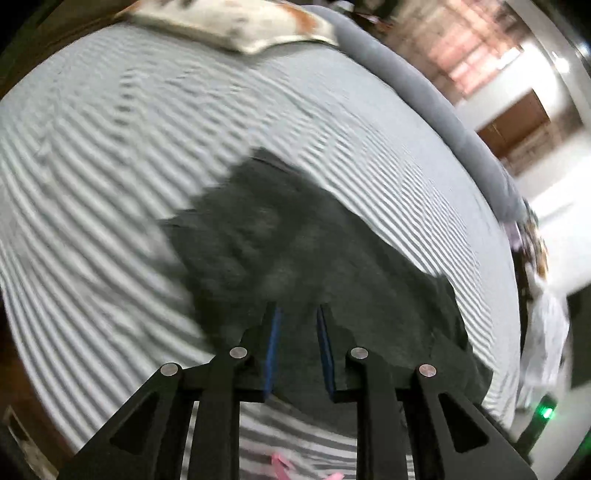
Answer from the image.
lens-to-point column 260, row 133 distance:
22.2 cm
point column 344, row 198 camera range:
24.6 cm
depth of point column 482, row 267:
45.9 cm
depth of point column 261, row 418:
12.6 cm
viewer distance to point column 462, row 346:
25.8 cm
